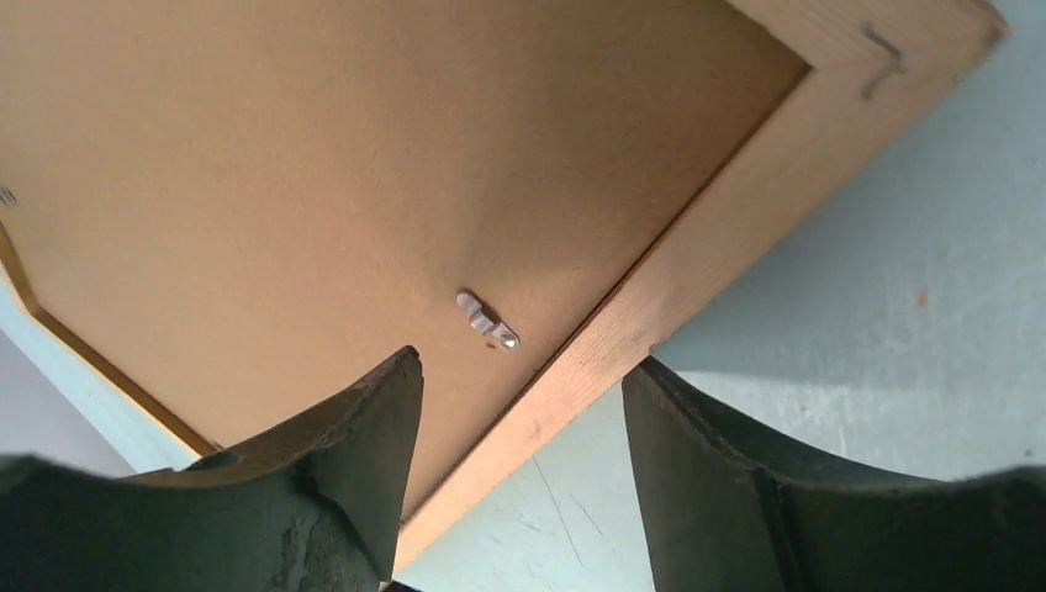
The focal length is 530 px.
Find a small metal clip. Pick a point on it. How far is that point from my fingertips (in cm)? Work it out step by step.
Where the fingertips would meet: at (521, 356), depth ≈ 14.9 cm
Small metal clip: at (489, 326), depth ≈ 16.1 cm
Forward = object depth - fingertip depth = 16.1 - 14.9 = 1.2 cm
Right of the fingertips ≈ -1.0 cm
Down from the fingertips ≈ -0.8 cm
Total distance = sqrt(forward^2 + right^2 + down^2) = sqrt(1.2^2 + (-1.0)^2 + (-0.8)^2) = 1.8 cm
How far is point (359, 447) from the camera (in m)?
0.092
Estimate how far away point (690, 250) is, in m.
0.117
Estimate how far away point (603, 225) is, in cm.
12.4
